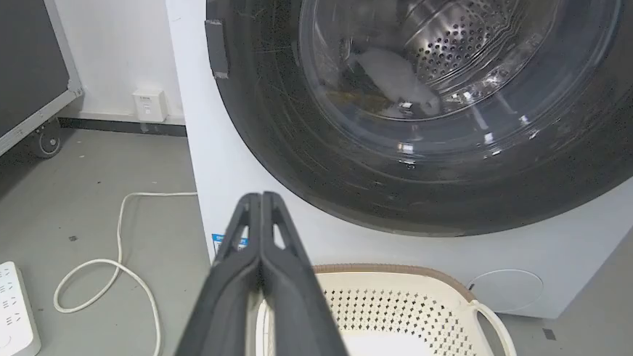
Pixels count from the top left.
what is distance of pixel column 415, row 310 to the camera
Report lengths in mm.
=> 593 mm
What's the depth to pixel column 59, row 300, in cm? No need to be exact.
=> 63 cm
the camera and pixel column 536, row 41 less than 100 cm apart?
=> yes
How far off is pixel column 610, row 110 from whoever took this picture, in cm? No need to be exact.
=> 38 cm
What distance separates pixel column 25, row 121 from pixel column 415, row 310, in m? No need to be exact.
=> 1.05 m
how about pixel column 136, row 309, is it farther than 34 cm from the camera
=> yes
